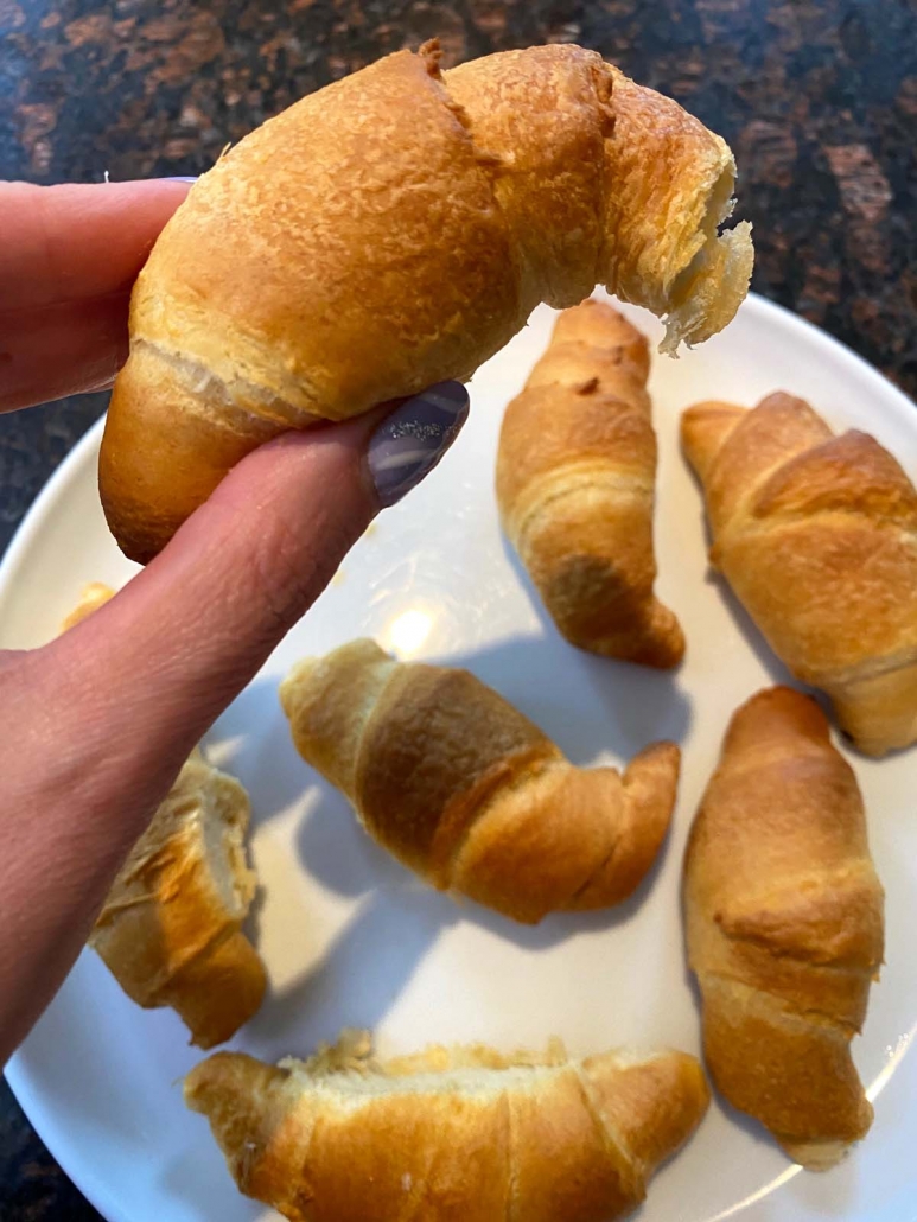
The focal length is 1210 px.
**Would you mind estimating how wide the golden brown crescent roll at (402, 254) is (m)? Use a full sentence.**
The width of the golden brown crescent roll at (402, 254) is 0.044 metres.

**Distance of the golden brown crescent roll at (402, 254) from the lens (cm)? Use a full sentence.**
The distance from the camera to the golden brown crescent roll at (402, 254) is 16.4 centimetres.

